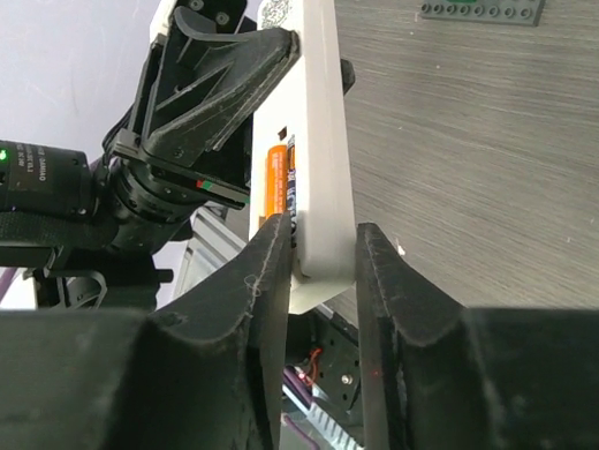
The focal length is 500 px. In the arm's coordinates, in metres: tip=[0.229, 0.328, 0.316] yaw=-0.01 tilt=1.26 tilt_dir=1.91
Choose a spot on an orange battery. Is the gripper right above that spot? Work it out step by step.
Orange battery: at (275, 189)
Spot straight below the gripper: (324, 231)
Error right in the image ≈ -0.019 m
Error up in the image ≈ 0.015 m
Image right, in the arm's axes = (cos(yaw), sin(yaw)) = (cos(-0.01), sin(-0.01)) = (1.000, -0.010)
Image up, in the arm's axes = (-sin(yaw), cos(yaw)) = (0.010, 1.000)
Move = error right × image right + error up × image up = -0.019 × (1.000, -0.010) + 0.015 × (0.010, 1.000) = (-0.019, 0.015) m
New position = tip + move = (0.229, 0.328) + (-0.019, 0.015) = (0.210, 0.343) m
Distance to move = √((-0.019)² + 0.015²) = 0.024 m
Lined up (within 0.02 m)? 0.024 ≥ 0.02, so no
